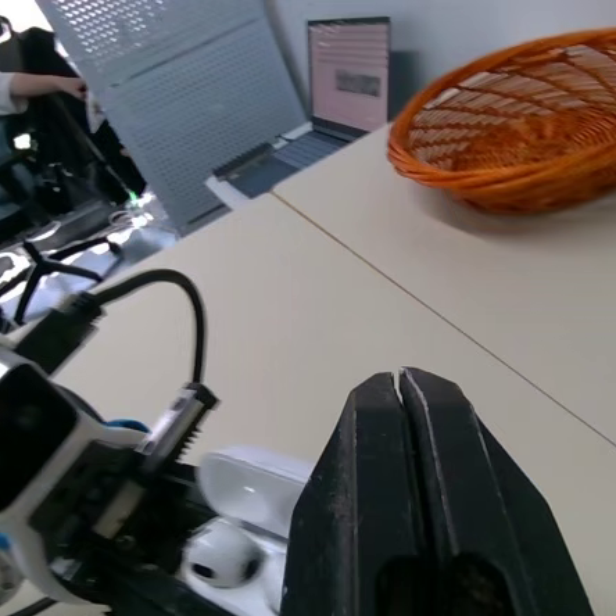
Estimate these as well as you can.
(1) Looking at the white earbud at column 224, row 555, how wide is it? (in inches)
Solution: 0.7
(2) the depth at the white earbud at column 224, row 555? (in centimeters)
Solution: 14.2
